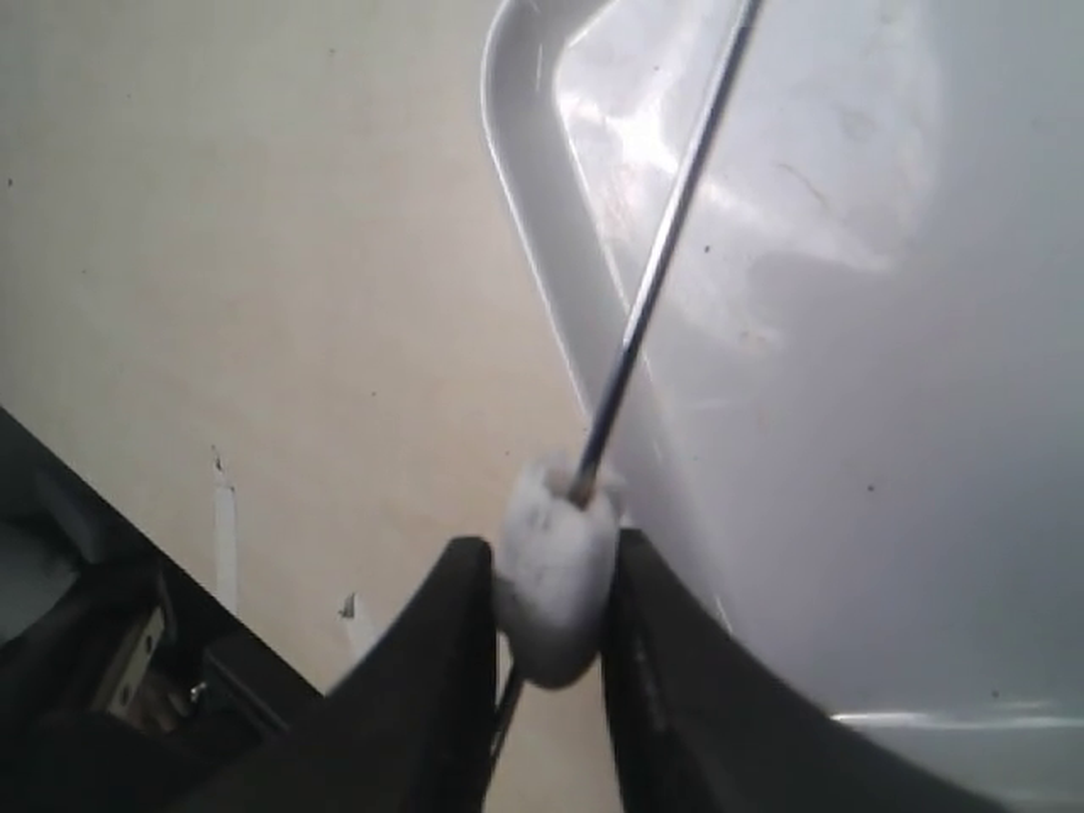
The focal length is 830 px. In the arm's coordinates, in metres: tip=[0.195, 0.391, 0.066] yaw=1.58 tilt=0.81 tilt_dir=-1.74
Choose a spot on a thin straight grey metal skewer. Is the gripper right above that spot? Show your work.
Thin straight grey metal skewer: at (683, 193)
Spot straight below the gripper: (810, 482)
Error right in the image ~ -0.036 m
Error up in the image ~ 0.057 m
Image right, in the arm's axes = (cos(yaw), sin(yaw)) = (cos(1.58), sin(1.58)) = (-0.009, 1.000)
Image up, in the arm's axes = (-sin(yaw), cos(yaw)) = (-1.000, -0.009)
Move = error right * image right + error up * image up = -0.036 * (-0.009, 1.000) + 0.057 * (-1.000, -0.009) = (-0.057, -0.037) m
Target = tip + move = (0.195, 0.391) + (-0.057, -0.037) = (0.138, 0.354) m
Distance to move = sqrt((-0.057)**2 + (-0.037)**2) = 0.068 m
Lined up (within 0.02 m)? 0.068 >= 0.02, so no
